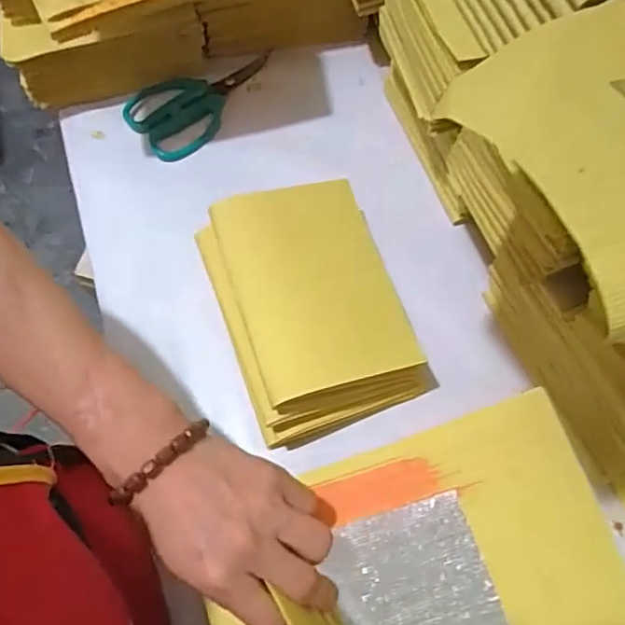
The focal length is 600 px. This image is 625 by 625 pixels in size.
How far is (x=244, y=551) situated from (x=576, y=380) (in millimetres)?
240

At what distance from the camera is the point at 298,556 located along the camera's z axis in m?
0.302

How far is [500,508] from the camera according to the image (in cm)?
35.9

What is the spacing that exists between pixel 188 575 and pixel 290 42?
19.78 inches

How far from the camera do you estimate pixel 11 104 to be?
6.024ft

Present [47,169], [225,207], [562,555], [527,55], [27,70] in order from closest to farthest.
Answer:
[527,55]
[562,555]
[225,207]
[27,70]
[47,169]

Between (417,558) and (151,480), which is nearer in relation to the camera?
(151,480)

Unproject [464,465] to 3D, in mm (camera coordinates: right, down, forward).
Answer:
(94, 94, 369)

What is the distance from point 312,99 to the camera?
1.905 feet

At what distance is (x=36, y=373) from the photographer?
0.983 feet

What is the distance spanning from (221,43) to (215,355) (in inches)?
12.22

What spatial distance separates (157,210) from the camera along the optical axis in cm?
57.5

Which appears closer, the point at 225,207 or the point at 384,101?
the point at 225,207

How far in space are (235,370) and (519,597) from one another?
367mm

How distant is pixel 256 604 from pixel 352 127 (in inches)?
16.39

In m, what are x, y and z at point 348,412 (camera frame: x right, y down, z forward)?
(0.025, 0.071, 0.423)

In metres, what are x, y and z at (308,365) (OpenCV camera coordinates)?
(-0.003, 0.035, 0.395)

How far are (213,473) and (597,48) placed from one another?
0.275 metres

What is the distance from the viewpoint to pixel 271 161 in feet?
1.873

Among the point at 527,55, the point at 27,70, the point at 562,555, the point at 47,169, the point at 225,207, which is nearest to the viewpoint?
the point at 527,55

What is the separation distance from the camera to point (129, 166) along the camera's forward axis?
56.0 centimetres

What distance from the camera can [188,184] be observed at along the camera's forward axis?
57.6cm

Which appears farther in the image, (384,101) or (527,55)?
(384,101)
